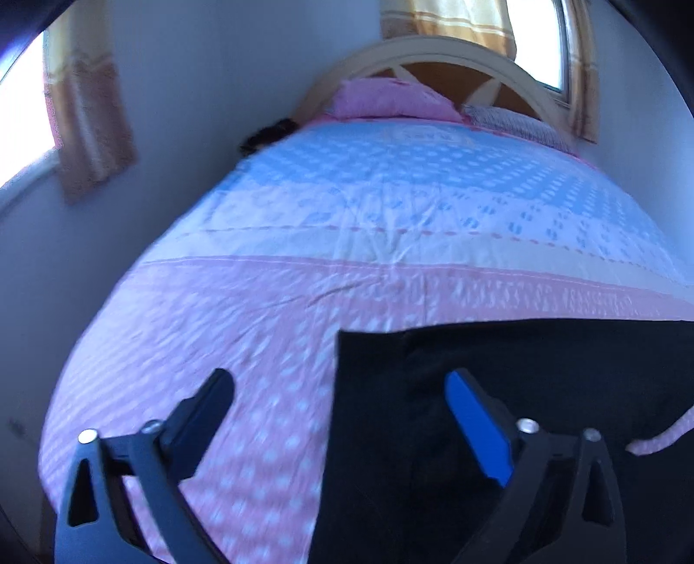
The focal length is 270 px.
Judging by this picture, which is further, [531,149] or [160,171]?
[160,171]

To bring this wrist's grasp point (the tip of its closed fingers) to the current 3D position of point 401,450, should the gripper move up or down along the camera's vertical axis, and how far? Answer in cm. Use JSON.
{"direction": "down", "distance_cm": 5.9}

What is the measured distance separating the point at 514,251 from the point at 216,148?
1722 millimetres

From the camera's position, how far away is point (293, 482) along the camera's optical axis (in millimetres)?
140

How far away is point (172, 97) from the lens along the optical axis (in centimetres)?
88.9

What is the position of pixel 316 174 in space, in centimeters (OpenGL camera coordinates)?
(-4.5, 25.1, -50.3)

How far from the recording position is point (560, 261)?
10.36 inches

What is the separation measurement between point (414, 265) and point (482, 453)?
0.745 ft

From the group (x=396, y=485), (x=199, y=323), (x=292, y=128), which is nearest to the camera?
(x=396, y=485)

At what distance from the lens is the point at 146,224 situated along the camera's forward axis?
959mm

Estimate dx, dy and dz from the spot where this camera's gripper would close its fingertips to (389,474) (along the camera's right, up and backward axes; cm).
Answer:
(3.1, -7.2, -0.2)

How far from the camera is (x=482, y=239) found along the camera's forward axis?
0.990 feet

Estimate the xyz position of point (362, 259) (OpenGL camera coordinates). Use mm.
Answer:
(27, 42, -292)

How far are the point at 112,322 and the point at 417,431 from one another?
1.210 feet

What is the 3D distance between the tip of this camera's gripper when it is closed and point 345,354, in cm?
6.1

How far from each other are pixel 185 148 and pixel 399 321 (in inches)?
58.98

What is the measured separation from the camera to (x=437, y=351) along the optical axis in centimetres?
19.2

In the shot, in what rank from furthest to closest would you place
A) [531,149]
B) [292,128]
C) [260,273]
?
1. [292,128]
2. [531,149]
3. [260,273]

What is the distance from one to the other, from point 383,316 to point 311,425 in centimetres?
11.4

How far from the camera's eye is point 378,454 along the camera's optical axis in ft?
0.466

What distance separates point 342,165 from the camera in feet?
1.762

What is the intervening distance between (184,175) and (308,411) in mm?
1466

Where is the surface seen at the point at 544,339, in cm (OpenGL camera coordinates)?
(18.8, -3.9, -18.7)

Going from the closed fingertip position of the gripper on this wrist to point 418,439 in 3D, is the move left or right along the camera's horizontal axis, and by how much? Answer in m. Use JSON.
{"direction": "right", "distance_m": 0.050}

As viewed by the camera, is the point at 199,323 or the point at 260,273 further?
the point at 260,273

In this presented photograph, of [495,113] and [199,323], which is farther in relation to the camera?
[495,113]

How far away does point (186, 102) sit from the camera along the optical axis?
99.8cm
